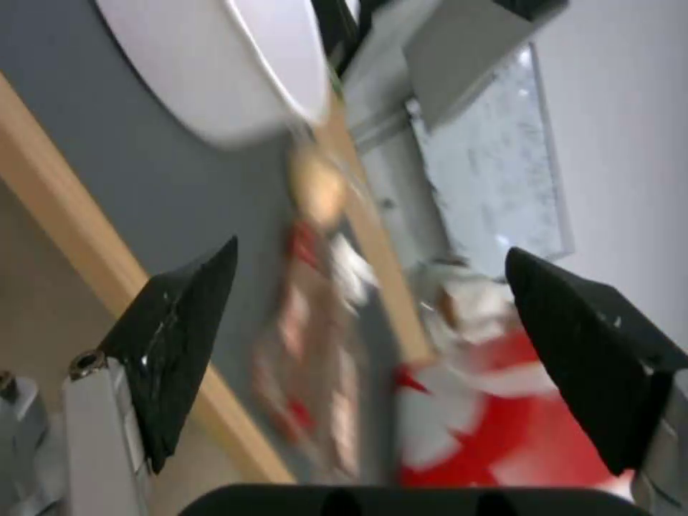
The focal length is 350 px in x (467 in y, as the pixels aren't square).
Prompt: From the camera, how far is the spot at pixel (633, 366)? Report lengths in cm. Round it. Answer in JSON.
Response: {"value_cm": 7}

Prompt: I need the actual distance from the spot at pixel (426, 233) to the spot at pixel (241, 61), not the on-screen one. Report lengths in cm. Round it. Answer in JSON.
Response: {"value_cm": 333}

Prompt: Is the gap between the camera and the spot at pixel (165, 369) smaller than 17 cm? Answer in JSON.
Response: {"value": true}

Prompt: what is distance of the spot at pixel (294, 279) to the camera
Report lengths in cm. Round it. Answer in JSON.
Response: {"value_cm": 39}

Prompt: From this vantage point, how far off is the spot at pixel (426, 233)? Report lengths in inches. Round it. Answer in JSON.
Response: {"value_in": 136}

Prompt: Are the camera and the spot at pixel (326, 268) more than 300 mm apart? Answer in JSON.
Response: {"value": true}

